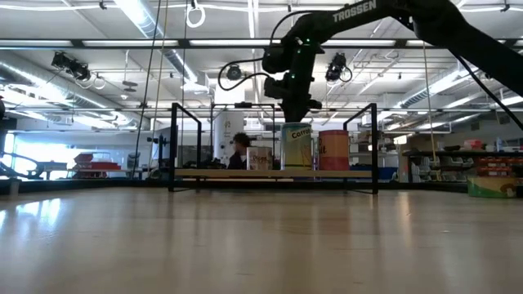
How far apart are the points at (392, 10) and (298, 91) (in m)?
0.24
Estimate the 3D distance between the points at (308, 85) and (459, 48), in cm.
29.2
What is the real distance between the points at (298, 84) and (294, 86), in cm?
1.1
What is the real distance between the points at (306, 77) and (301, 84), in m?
0.02
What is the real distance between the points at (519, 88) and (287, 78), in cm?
42.1
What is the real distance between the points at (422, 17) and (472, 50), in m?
0.10
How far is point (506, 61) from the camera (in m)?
0.42
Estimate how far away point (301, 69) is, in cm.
62.4
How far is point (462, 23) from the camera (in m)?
0.46
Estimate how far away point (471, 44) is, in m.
0.45
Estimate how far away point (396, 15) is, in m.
0.55
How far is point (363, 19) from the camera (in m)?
0.57
